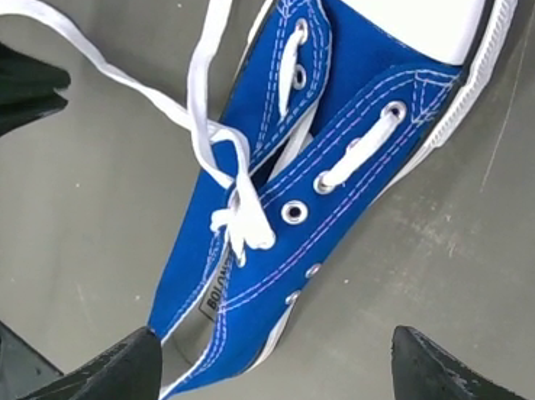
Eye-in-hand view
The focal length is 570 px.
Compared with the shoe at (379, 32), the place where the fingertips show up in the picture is lower.
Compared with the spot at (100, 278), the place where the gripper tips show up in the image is lower.
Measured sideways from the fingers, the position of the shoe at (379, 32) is 3 cm right.
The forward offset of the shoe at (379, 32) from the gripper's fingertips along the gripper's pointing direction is 11 cm.
